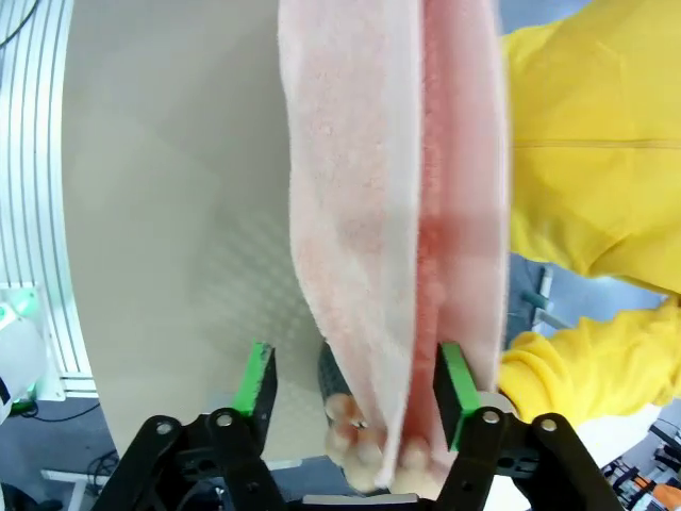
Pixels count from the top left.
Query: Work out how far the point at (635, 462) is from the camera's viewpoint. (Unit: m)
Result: Around 2.740 meters
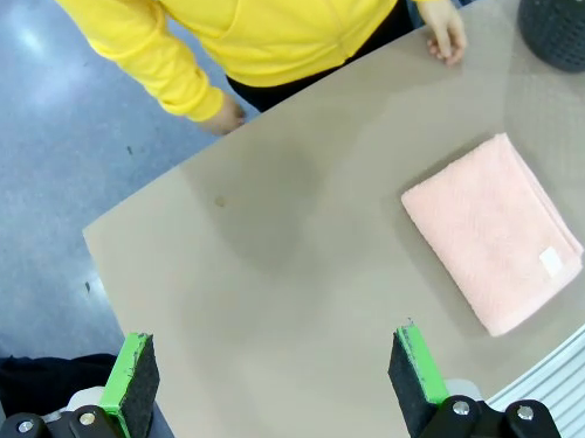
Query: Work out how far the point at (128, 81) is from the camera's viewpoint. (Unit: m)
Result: Around 1.838 meters
